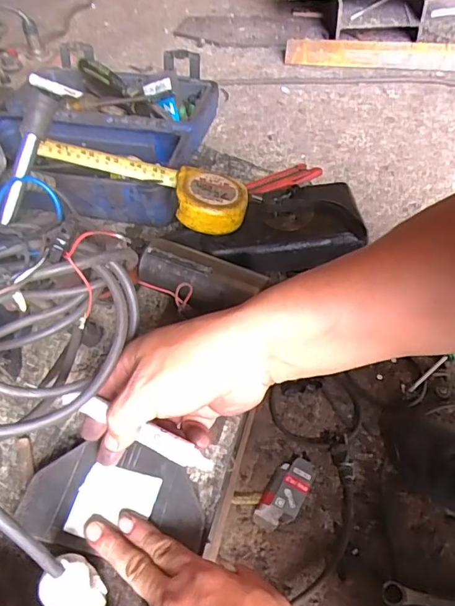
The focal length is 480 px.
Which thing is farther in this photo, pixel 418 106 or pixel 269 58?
pixel 269 58

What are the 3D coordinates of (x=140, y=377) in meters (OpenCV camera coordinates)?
(-0.055, 0.047, 0.303)

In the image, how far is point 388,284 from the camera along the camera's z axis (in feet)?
0.968

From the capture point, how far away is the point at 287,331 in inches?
11.90

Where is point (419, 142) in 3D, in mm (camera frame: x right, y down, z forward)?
(449, -375, 1123)

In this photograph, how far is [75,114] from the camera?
61.5cm

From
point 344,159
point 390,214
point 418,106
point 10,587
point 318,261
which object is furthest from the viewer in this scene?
point 418,106

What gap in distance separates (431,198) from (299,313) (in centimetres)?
83.6

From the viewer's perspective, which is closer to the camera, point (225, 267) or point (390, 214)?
point (225, 267)

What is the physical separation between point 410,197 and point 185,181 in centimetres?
67.6

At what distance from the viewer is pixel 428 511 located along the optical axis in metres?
0.649

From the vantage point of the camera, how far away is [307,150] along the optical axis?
1124 millimetres

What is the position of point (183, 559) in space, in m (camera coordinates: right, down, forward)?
(-0.030, 0.172, 0.321)

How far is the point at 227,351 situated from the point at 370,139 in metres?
0.998

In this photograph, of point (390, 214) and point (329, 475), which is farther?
point (390, 214)

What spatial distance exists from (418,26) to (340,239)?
116.9 cm

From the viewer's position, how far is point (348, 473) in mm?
673

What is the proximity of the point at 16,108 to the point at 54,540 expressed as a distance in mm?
539

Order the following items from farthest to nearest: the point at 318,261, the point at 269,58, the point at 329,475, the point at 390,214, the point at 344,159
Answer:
1. the point at 269,58
2. the point at 344,159
3. the point at 390,214
4. the point at 329,475
5. the point at 318,261

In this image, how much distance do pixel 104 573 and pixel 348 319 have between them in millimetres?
259

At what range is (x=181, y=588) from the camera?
29.8cm

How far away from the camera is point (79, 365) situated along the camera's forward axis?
0.472 metres

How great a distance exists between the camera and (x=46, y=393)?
342mm
